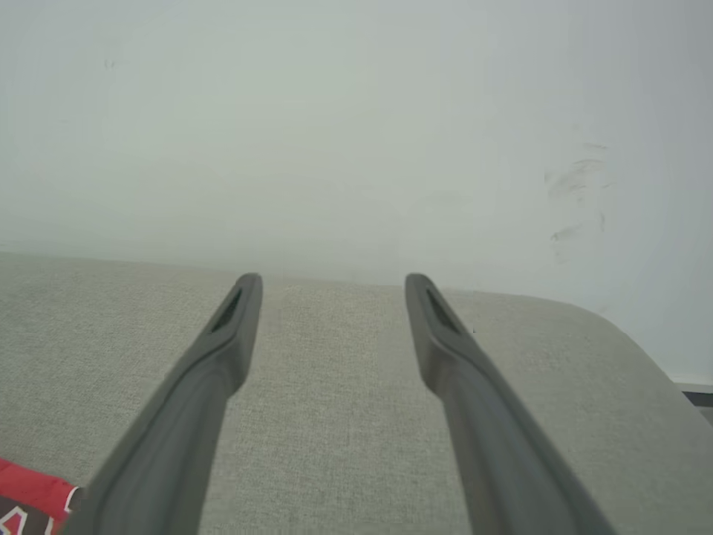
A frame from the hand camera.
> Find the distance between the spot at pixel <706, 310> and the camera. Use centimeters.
69 centimeters.
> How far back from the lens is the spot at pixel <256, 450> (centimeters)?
25 centimeters.
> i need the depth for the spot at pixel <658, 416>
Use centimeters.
33 centimeters.
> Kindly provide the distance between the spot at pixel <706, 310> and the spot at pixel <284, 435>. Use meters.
0.81 meters.
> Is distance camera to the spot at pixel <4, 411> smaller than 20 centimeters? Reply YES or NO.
NO.
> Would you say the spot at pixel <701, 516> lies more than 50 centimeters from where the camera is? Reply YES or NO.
NO.
